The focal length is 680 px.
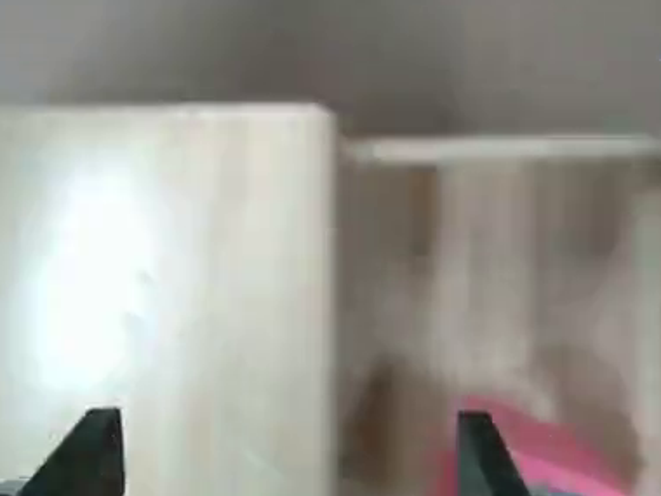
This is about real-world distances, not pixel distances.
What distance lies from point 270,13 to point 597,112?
8.69 inches

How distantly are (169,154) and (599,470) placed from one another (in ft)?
0.87

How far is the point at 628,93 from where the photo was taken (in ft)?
1.38

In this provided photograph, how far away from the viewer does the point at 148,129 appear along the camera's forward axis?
0.25m

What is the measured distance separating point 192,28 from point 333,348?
0.28 meters

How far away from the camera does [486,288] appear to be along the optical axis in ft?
1.35

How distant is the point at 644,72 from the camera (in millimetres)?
418

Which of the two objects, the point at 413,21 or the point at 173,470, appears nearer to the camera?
the point at 173,470

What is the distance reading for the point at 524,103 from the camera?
1.403 ft

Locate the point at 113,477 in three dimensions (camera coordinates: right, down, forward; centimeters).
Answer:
(-4.6, 4.8, 14.4)

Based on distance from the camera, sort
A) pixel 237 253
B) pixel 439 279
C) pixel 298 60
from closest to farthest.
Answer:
pixel 237 253, pixel 439 279, pixel 298 60

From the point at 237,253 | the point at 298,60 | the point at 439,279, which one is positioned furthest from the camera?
the point at 298,60

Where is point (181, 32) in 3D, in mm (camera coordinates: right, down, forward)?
(-100, -145, 445)

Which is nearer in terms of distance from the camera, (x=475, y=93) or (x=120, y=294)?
(x=120, y=294)

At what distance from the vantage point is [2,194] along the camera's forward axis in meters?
0.26

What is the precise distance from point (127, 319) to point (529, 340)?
249 mm

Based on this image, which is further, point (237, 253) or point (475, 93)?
point (475, 93)

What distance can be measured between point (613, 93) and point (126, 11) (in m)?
0.33

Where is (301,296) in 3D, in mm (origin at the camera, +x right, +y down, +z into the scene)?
(-11, 18, 249)

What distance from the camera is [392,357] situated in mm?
420

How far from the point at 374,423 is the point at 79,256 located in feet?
0.76

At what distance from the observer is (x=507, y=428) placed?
1.234 ft

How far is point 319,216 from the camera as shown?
246 millimetres
